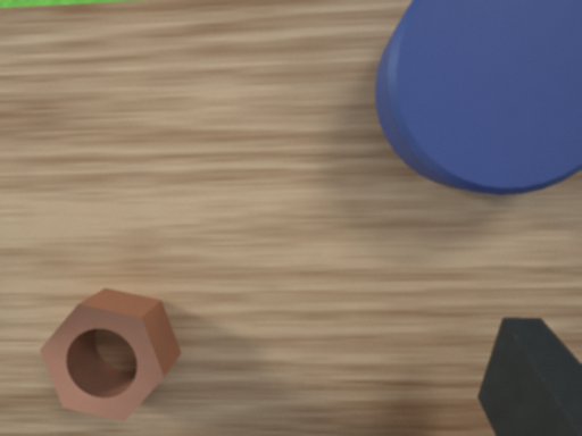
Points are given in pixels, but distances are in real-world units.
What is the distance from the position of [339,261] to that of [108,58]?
2.93 inches

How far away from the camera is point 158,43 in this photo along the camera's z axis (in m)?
0.108

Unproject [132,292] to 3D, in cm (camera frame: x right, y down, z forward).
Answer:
(-4.1, 1.9, 11.6)

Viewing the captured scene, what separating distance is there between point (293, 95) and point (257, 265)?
42 millimetres

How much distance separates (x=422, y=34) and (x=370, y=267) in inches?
2.13

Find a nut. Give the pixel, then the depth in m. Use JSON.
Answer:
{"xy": [91, 372], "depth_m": 0.112}

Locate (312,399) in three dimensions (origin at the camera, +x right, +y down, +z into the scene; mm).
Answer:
(5, 47, 117)

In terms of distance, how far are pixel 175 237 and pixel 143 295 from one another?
0.017 m

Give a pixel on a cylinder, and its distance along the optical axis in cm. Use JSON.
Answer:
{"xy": [485, 92], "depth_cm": 8.4}

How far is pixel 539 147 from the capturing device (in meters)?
0.085

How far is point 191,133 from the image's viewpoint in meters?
0.110

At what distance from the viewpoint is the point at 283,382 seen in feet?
0.383

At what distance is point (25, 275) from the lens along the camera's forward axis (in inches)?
4.62

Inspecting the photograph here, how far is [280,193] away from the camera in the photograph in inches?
4.37

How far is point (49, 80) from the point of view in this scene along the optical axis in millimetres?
111

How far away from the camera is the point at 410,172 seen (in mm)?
108
